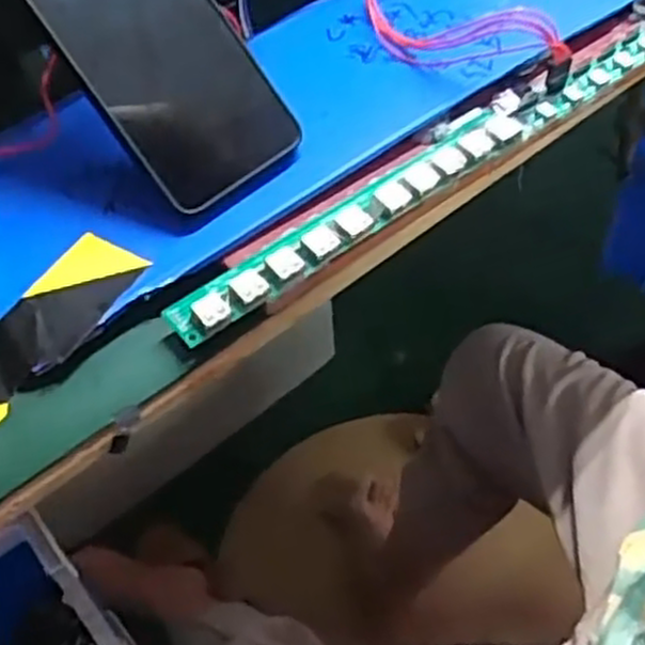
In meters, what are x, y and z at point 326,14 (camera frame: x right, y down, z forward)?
(0.002, -0.179, 0.482)

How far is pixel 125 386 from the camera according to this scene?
0.350 meters

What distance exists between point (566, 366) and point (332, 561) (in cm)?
44.0

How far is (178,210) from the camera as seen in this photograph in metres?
0.380

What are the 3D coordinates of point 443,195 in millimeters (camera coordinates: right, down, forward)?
(59, -62, 403)

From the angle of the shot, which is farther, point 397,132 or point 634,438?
point 634,438

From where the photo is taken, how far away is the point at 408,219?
0.394 metres

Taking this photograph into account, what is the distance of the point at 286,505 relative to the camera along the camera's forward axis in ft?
3.502

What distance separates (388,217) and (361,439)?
2.572 feet

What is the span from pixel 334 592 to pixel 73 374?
27.02 inches

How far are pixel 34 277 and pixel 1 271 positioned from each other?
1.6cm

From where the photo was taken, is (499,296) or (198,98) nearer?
(198,98)

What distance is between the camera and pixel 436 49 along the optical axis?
44.6 cm

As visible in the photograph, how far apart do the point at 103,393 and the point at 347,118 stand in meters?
0.184

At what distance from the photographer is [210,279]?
0.372 metres

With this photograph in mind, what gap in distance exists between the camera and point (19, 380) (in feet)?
1.137

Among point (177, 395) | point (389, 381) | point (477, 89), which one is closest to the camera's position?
point (177, 395)

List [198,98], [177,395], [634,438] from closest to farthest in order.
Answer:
[177,395] < [198,98] < [634,438]

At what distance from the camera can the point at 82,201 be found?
1.306ft

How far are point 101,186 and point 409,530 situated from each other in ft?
2.009

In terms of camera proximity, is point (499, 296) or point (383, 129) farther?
point (499, 296)

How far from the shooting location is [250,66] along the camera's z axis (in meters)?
0.394

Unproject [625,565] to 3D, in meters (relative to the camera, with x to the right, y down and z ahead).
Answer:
(0.194, 0.156, 0.529)
